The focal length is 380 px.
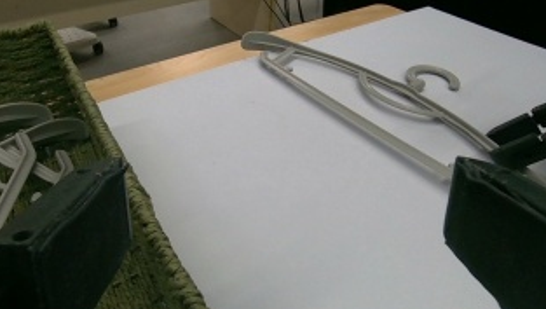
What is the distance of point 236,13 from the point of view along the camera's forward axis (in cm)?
194.0

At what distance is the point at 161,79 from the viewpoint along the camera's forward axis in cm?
50.0

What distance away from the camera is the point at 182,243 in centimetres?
28.4

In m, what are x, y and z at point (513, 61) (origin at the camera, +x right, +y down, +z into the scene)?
(0.325, -0.126, 0.532)

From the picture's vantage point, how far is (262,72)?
0.491m

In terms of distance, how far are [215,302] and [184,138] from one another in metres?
0.182

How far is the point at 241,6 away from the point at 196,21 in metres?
0.373

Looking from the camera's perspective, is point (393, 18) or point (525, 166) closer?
point (525, 166)

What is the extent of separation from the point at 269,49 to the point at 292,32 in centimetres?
10.6

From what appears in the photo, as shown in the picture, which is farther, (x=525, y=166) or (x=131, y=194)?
(x=525, y=166)

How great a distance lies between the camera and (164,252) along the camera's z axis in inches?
5.38

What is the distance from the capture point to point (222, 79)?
1.549 ft

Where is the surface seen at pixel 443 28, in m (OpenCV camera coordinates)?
(0.269, -0.199, 0.614)

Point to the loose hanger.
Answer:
(367, 93)

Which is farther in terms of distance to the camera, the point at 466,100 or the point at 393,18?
the point at 393,18

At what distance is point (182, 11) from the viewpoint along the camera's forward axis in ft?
7.344

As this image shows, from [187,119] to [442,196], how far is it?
0.259 metres

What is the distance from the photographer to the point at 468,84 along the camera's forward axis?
19.04 inches
